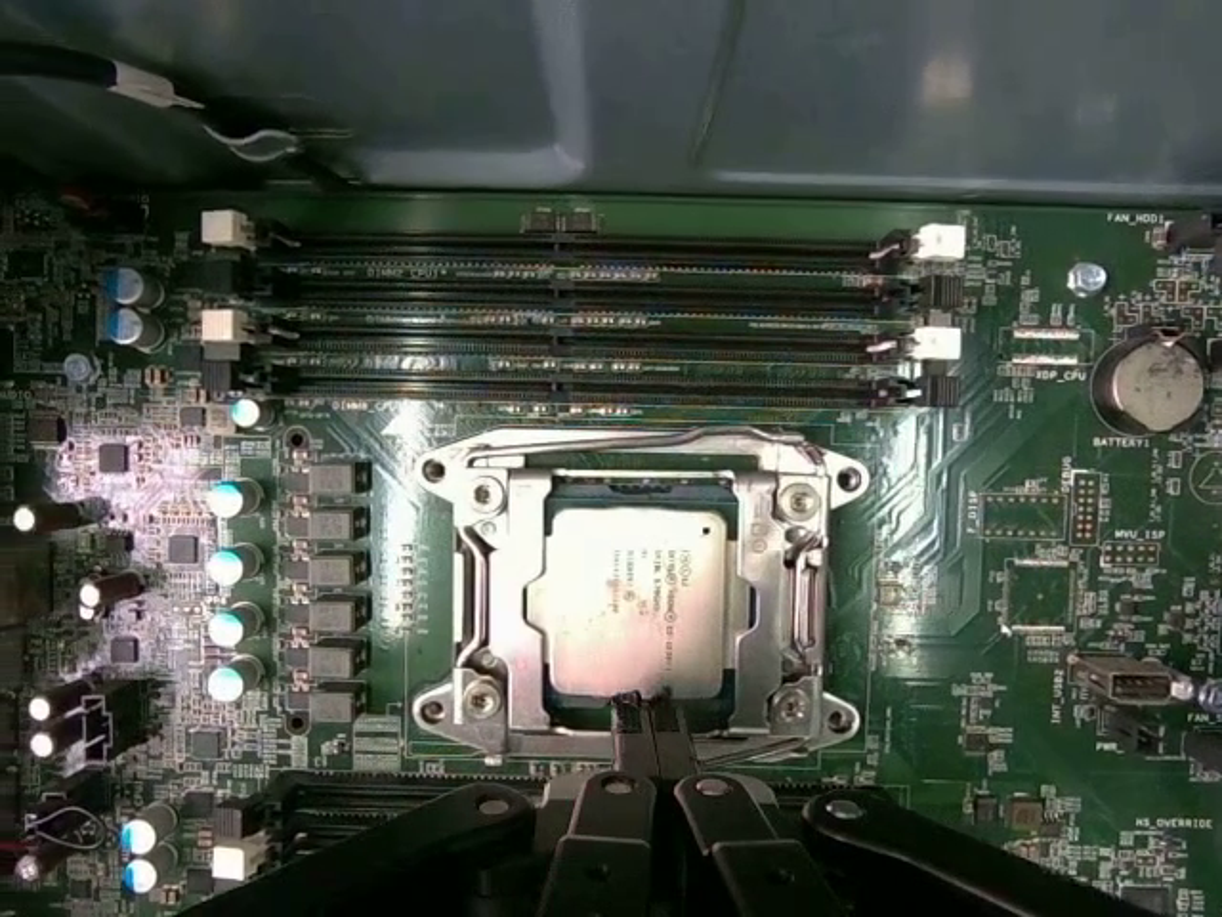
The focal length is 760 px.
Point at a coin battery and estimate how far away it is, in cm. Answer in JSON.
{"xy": [1144, 383], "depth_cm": 16.4}
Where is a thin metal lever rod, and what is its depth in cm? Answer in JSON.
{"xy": [631, 444], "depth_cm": 16.9}
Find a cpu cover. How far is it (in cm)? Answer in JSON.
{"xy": [785, 575], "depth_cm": 16.6}
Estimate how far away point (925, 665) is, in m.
0.174
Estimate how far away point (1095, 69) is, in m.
0.114
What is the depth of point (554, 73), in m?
0.121
